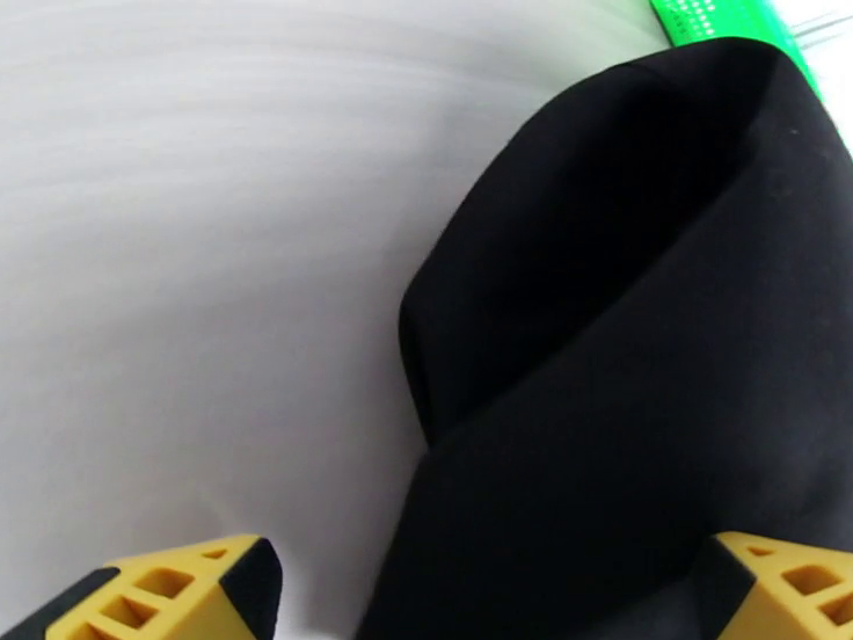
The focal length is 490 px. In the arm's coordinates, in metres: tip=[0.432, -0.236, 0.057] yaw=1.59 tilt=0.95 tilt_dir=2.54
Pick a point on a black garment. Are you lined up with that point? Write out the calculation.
Black garment: pixel (641, 383)
Going straight down, the gripper lands at: (460, 570)
Gap right in the image ≈ 0.019 m
Gap up in the image ≈ 0.040 m
Image right, in the arm's axes = (cos(yaw), sin(yaw)) = (cos(1.59), sin(1.59)) = (-0.019, 1.000)
Image up, in the arm's axes = (-sin(yaw), cos(yaw)) = (-1.000, -0.019)
Move = gap right × image right + gap up × image up = 0.019 × (-0.019, 1.000) + 0.040 × (-1.000, -0.019) = (-0.040, 0.018) m
New position = tip + move = (0.432, -0.236) + (-0.040, 0.018) = (0.392, -0.218) m
Length of the move = √((-0.040)² + 0.018²) = 0.044 m
Lined up (within 0.02 m)? 0.044 ≥ 0.02, so no
